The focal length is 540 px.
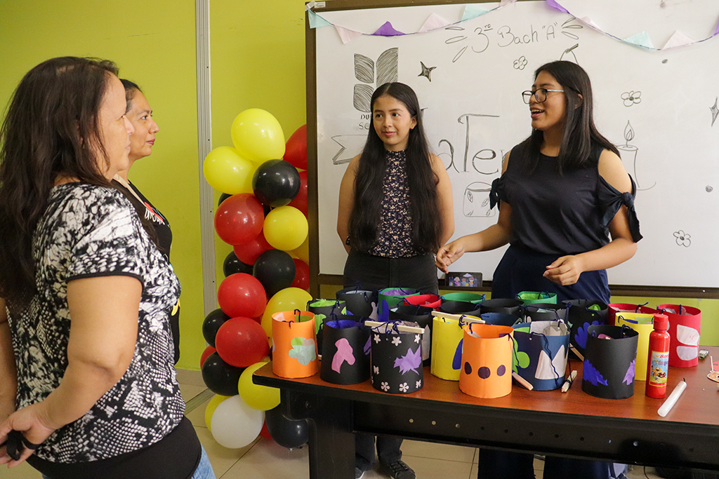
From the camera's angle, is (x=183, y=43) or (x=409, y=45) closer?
(x=409, y=45)

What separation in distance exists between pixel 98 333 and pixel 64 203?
223 mm

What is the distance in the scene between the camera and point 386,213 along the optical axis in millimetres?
2246

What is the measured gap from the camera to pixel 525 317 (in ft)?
4.50

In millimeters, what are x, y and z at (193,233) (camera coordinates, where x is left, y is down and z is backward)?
(1023, -35, -3311)

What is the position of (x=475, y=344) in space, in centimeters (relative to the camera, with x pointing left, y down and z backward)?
(-25, 23, -117)

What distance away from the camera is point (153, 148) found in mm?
3303

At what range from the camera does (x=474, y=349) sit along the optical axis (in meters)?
1.17

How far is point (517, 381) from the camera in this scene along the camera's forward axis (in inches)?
48.3

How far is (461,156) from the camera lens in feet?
8.61

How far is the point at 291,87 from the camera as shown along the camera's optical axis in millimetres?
3002

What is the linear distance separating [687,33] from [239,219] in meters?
2.14

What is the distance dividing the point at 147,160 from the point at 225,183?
106 cm

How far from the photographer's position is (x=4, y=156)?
3.10 feet

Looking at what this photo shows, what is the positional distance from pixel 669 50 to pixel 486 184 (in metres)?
0.97

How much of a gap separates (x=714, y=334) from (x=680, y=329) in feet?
5.09

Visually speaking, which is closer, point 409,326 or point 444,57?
point 409,326

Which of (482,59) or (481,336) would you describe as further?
(482,59)

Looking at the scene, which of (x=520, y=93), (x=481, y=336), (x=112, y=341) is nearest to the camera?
(x=112, y=341)

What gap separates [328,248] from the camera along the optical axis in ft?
9.13

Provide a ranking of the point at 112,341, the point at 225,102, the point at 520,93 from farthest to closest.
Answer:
1. the point at 225,102
2. the point at 520,93
3. the point at 112,341

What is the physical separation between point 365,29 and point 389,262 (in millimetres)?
1203

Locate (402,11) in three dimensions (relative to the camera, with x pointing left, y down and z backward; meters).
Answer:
(-0.21, -1.10, -2.59)
